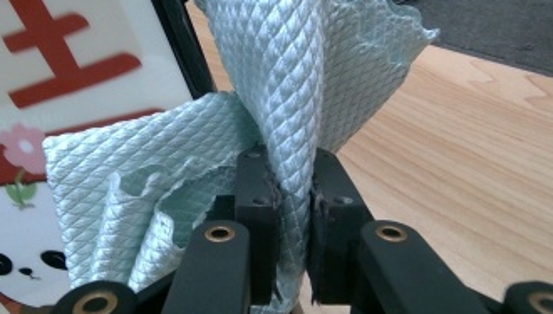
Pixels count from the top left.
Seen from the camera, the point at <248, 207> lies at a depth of 74 mm.
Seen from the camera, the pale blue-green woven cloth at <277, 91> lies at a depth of 83 mm.
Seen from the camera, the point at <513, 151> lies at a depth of 245 mm.
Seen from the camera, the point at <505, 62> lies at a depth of 1118 mm.
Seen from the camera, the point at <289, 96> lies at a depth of 82 mm.
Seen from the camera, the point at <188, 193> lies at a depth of 95 mm.
